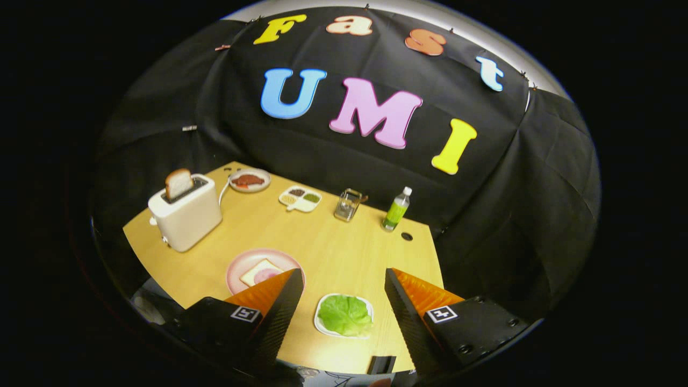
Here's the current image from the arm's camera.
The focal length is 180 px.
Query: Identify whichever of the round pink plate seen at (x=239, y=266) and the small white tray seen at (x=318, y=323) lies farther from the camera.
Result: round pink plate
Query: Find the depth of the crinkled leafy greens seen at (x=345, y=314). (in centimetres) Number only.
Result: 32.2
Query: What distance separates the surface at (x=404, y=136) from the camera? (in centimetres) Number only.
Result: 69.6
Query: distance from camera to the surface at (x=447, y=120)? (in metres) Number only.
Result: 0.617
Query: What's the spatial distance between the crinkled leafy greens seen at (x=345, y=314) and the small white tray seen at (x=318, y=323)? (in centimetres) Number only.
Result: 6.9
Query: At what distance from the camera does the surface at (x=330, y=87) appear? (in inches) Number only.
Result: 24.1
